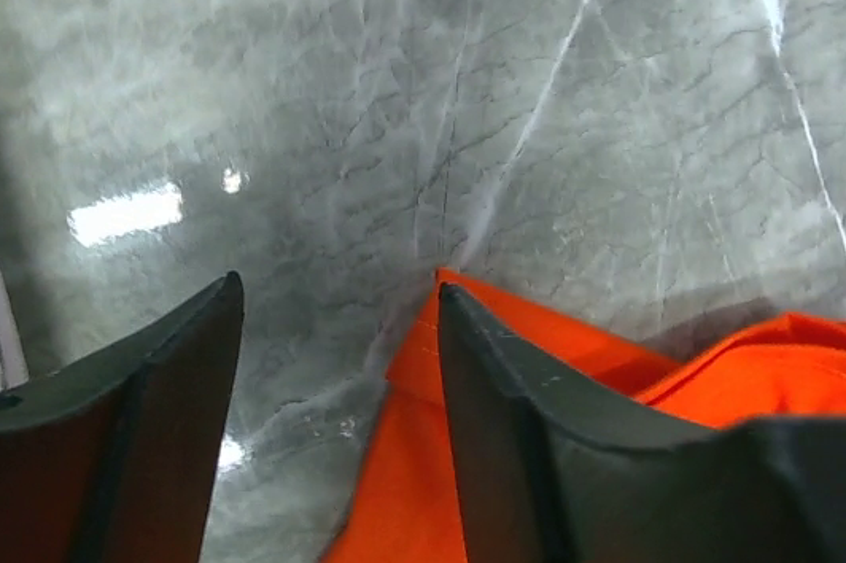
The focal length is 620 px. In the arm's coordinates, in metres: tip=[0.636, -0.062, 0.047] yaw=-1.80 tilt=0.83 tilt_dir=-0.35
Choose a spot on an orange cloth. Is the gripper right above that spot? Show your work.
Orange cloth: pixel (795, 363)
Spot straight below the gripper: (331, 278)
Error right in the picture ~ 0.135 m
Error up in the picture ~ -0.025 m
Picture right, in the arm's axes = (cos(yaw), sin(yaw)) = (cos(-1.80), sin(-1.80)) = (-0.227, -0.974)
Picture up, in the arm's axes = (-sin(yaw), cos(yaw)) = (0.974, -0.227)
Move = error right * picture right + error up * picture up = 0.135 * (-0.227, -0.974) + (-0.025) * (0.974, -0.227) = (-0.055, -0.126) m
Goal = tip + move = (0.636, -0.062) + (-0.055, -0.126) = (0.581, -0.188) m
Distance to move = sqrt((-0.055)**2 + (-0.126)**2) = 0.137 m
Lined up (within 0.02 m)? 0.137 >= 0.02, so no
